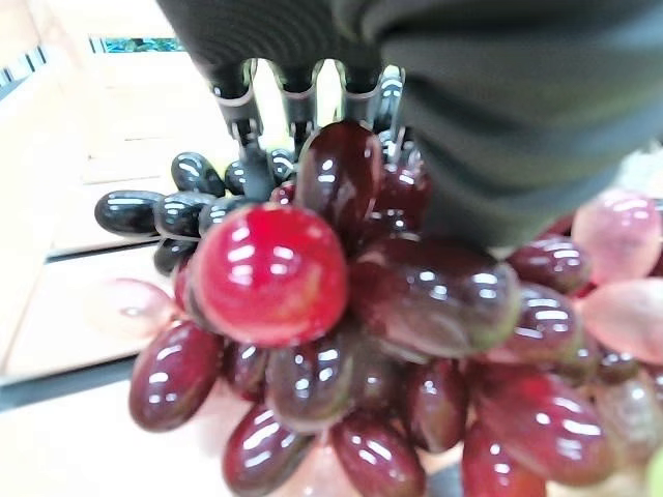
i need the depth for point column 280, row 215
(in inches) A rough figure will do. 3 inches
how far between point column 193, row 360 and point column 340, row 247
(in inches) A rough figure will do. 2 inches
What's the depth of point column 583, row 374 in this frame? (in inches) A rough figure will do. 4 inches
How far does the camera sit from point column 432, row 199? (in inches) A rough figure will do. 3 inches
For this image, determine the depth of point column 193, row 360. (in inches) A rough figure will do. 4 inches
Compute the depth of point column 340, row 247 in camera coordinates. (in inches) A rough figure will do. 3 inches
